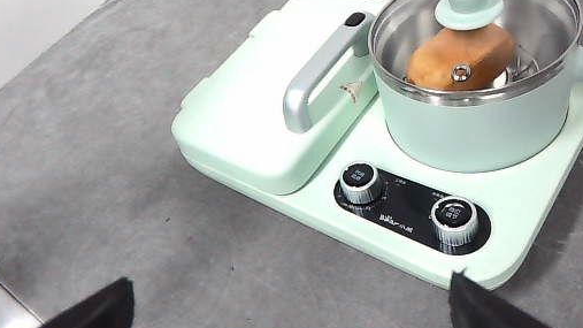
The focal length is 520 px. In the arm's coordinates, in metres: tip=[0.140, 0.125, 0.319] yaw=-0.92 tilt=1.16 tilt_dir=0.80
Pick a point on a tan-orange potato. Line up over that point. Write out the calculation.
Tan-orange potato: pixel (462, 55)
Spot straight below the gripper: below the image
Offset right in the image ~ 0.087 m
Offset up in the image ~ 0.276 m
Image right, in the arm's axes = (cos(yaw), sin(yaw)) = (cos(-0.92), sin(-0.92)) = (0.606, -0.796)
Image up, in the arm's axes = (-sin(yaw), cos(yaw)) = (0.796, 0.606)
Move = offset right * image right + offset up * image up = 0.087 * (0.606, -0.796) + 0.276 * (0.796, 0.606) = (0.272, 0.098) m
New position = tip + move = (0.140, 0.125) + (0.272, 0.098) = (0.412, 0.223) m
Distance to move = sqrt(0.272**2 + 0.098**2) = 0.289 m
Lined up already (within 0.02 m)? 0.289 >= 0.02, so no
